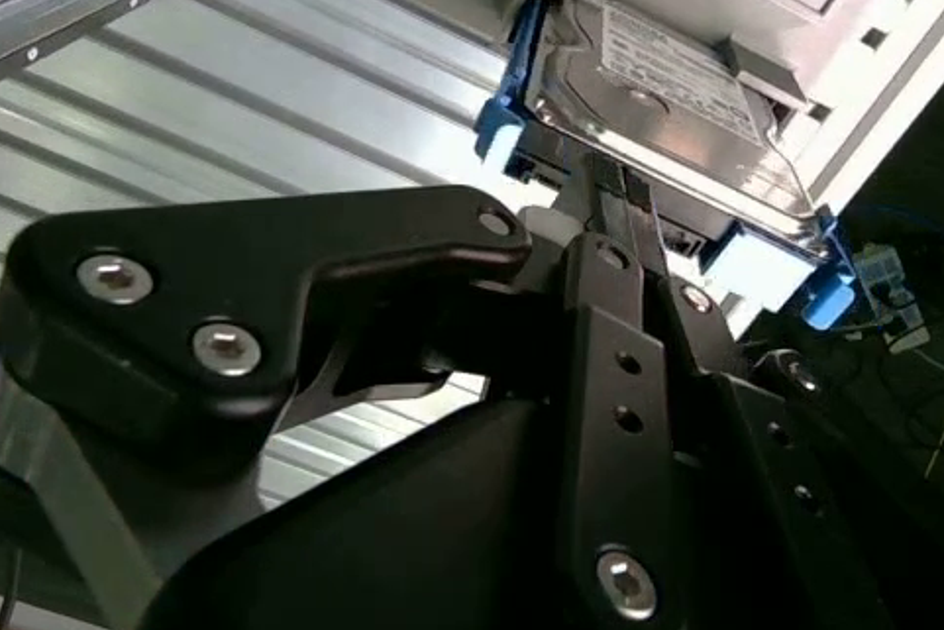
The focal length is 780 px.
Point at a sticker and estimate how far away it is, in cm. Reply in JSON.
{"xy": [687, 77], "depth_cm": 28.0}
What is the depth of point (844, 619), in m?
0.072
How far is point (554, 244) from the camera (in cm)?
13.2
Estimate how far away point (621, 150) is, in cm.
21.2
